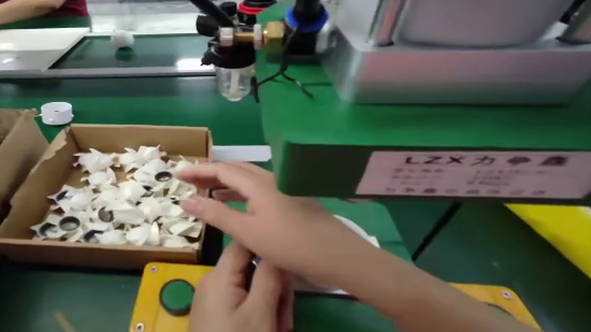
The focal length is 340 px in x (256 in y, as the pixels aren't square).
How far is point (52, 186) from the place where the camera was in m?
0.402

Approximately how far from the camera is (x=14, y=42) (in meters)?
0.757

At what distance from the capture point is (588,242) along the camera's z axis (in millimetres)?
447

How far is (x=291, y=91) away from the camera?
0.424 ft

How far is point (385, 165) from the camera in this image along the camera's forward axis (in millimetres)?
124

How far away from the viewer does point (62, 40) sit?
0.785m

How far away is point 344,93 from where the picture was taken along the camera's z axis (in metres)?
0.127

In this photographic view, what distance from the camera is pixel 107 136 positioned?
460mm

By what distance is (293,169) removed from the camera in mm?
126
